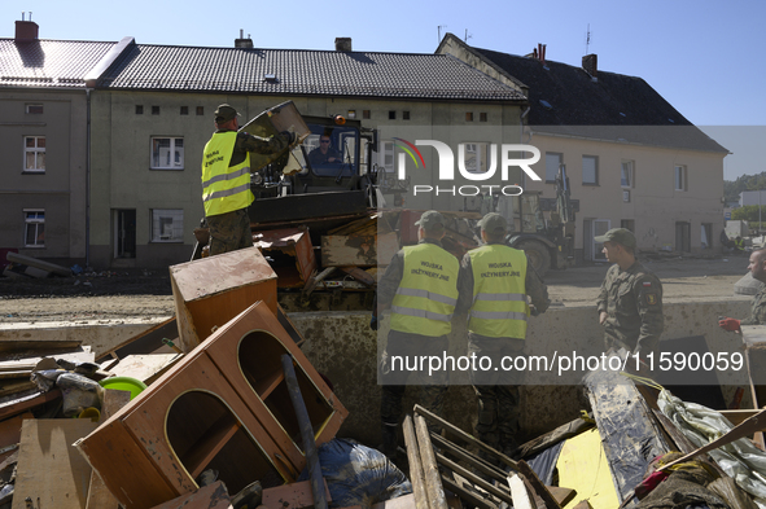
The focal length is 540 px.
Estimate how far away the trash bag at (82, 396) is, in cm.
296.7
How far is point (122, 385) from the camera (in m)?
3.08
